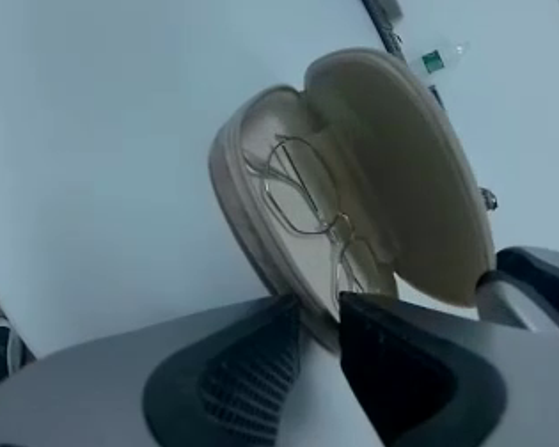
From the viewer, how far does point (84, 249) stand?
8.1 cm

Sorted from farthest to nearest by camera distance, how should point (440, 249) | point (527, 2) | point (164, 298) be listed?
1. point (527, 2)
2. point (440, 249)
3. point (164, 298)

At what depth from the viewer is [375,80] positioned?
10.3 centimetres

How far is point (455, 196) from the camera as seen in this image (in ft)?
0.353

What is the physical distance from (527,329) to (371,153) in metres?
0.107

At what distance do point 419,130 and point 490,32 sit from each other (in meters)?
0.918

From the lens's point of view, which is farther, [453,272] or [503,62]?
[503,62]

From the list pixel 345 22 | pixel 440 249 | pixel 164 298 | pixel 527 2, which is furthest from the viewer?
pixel 527 2

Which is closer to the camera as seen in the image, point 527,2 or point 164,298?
point 164,298

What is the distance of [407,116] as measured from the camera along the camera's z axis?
0.103 metres

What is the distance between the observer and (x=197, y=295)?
0.109 metres

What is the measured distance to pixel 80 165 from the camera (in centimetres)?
8.2

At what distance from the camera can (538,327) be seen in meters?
0.078

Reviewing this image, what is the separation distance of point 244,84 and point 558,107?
103.8 centimetres

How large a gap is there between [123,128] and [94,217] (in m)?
0.036

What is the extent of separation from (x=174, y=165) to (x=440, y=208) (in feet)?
0.407

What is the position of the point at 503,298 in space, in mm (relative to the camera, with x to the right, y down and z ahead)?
(90, 36, 90)

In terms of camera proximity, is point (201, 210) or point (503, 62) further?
point (503, 62)

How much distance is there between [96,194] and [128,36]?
7.3 centimetres

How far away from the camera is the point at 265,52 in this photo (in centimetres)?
16.9

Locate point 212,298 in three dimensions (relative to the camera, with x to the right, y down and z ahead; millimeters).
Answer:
(-28, 32, 114)

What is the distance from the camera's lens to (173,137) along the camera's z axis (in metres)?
0.111

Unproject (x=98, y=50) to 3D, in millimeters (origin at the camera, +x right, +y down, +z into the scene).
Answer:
(-77, -65, 86)
